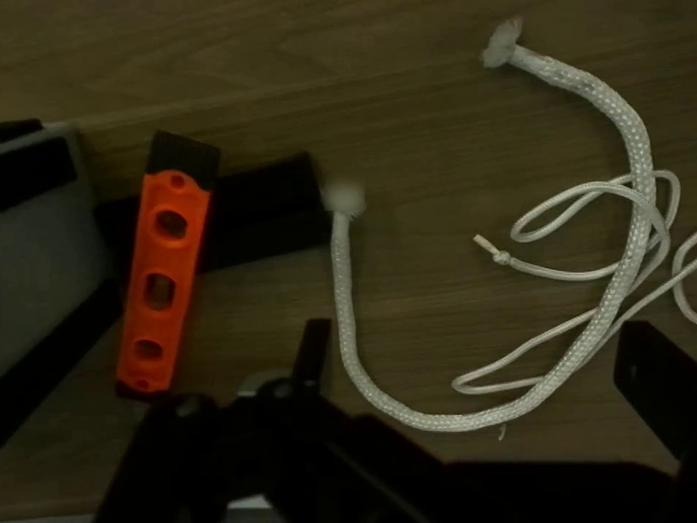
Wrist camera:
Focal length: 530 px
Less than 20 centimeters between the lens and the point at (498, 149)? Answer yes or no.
no

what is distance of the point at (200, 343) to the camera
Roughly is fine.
45 centimeters

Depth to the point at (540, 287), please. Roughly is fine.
40 centimeters

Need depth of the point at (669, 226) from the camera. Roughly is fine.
37 centimeters

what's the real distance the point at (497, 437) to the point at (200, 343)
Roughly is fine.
27 centimeters

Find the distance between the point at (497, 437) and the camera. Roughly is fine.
46 centimeters

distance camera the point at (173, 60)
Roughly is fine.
36 centimeters

